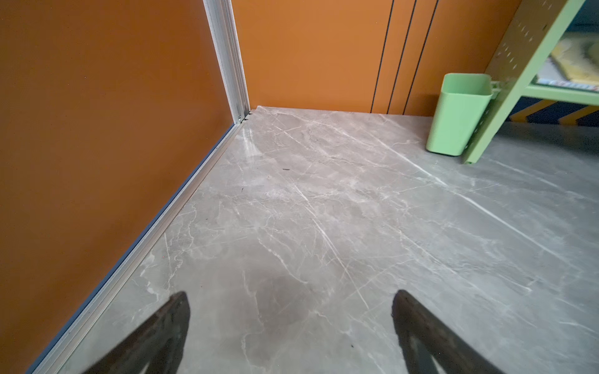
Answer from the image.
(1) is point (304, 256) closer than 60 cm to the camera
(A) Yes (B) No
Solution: (A) Yes
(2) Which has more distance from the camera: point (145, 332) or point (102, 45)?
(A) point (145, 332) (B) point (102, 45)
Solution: (B) point (102, 45)
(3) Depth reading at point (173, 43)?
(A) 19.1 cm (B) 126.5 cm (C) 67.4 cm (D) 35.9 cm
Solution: (D) 35.9 cm
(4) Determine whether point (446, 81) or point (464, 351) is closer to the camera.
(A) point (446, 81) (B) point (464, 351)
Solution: (B) point (464, 351)
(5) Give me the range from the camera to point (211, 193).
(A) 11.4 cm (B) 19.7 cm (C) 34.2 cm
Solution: (C) 34.2 cm
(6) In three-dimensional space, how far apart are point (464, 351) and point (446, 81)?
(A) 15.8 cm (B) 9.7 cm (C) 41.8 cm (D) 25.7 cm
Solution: (C) 41.8 cm
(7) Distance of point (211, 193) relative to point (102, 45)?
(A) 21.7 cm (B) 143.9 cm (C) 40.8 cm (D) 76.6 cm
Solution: (A) 21.7 cm
